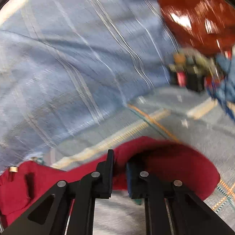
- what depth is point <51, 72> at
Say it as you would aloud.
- eight inches
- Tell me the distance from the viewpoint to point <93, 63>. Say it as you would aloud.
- eight inches
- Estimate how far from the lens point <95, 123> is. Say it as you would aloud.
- ten inches
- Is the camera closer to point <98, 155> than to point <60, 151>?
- yes
